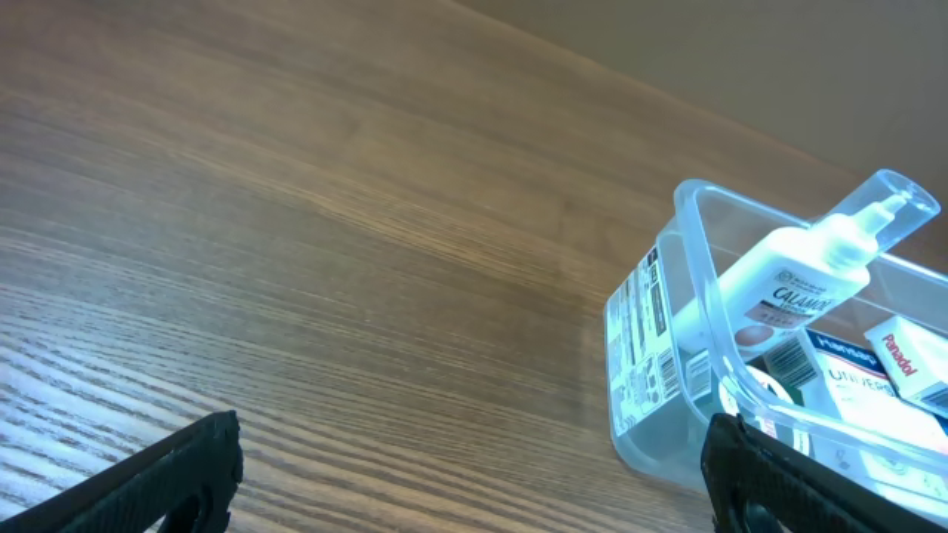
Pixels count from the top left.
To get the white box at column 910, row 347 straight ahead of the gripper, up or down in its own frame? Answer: You'd move down.
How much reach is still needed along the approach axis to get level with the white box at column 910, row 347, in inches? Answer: About 6.2 inches, forward only.
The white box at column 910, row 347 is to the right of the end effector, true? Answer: yes
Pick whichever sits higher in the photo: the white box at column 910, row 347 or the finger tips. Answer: The white box at column 910, row 347 is higher in the photo.
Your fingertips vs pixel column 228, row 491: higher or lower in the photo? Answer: In the photo, the fingertips appear higher than pixel column 228, row 491.
